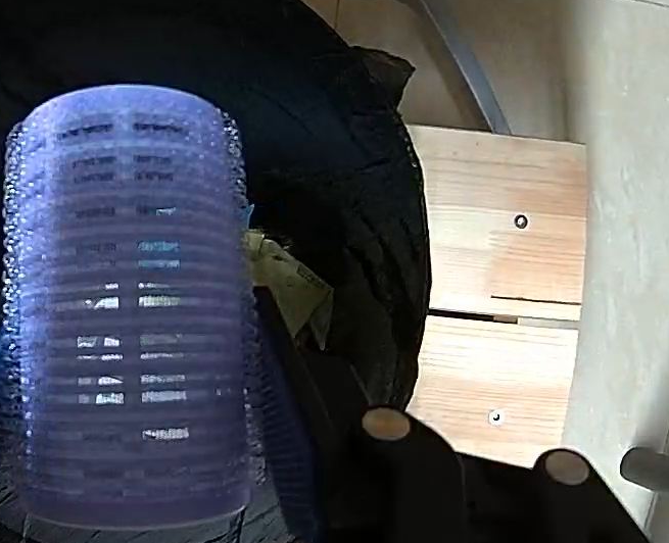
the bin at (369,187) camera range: 0.184 meters.
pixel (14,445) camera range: 0.085 meters.
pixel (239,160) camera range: 0.105 meters.
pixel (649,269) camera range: 0.831 meters.
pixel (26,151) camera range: 0.089 meters.
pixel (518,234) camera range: 0.419 meters.
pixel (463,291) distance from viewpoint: 0.416 meters.
